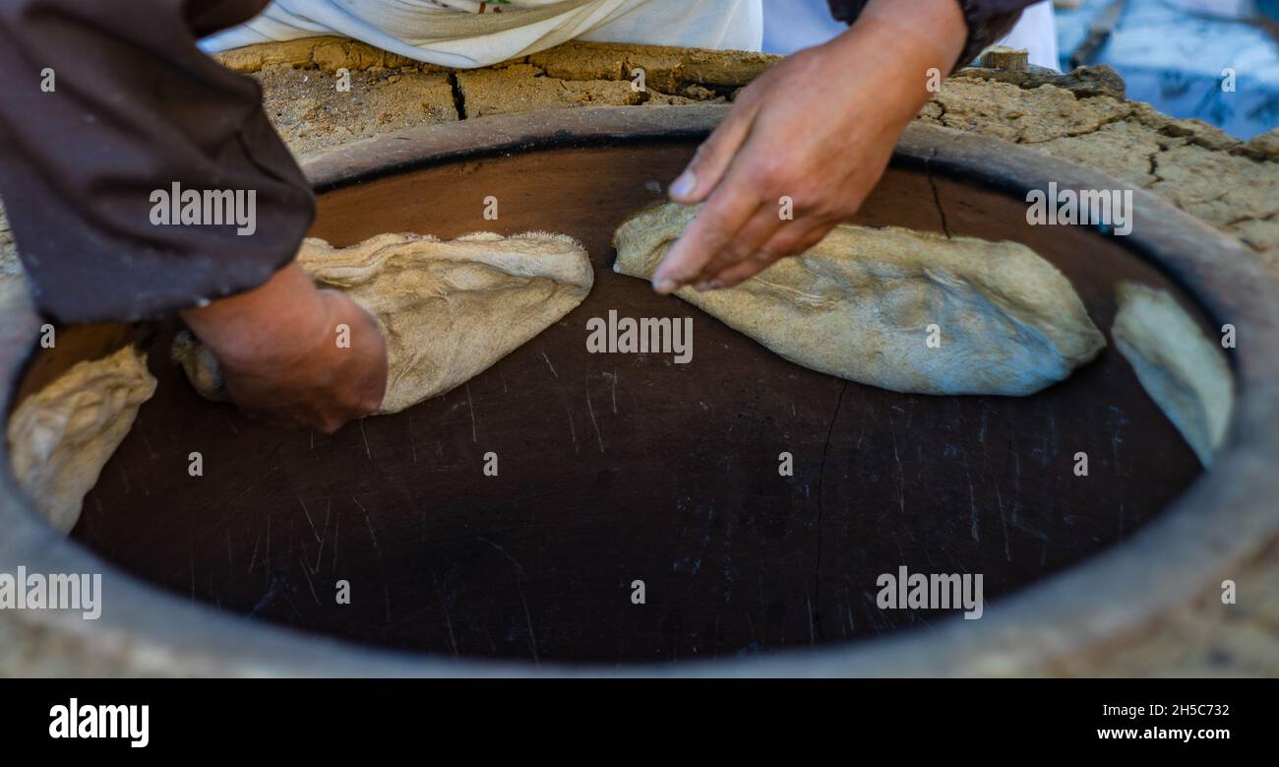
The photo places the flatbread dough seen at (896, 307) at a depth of 1033 millimetres.
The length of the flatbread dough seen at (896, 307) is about 300 millimetres.
